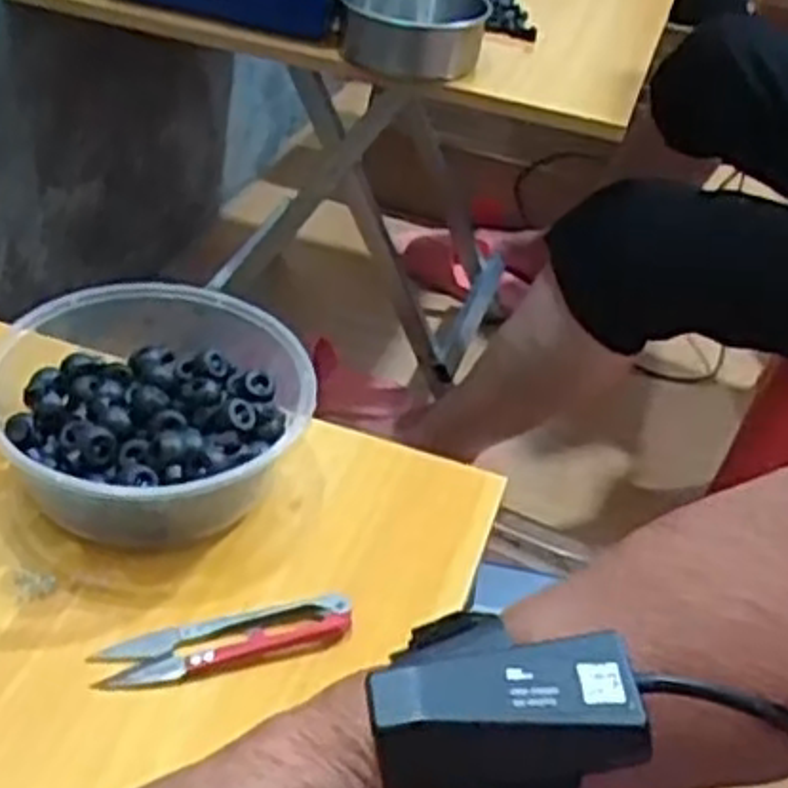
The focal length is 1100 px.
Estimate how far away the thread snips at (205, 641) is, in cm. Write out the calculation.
Opposite edges: (98, 680), (351, 614)
True size ≈ 10.3 cm
Size in the image = √((351 - 98)² + (680 - 614)²) = 261 px
Distance = focal length · true size / size in the image = 1100 · 10.3 / 261 = 43.4 cm
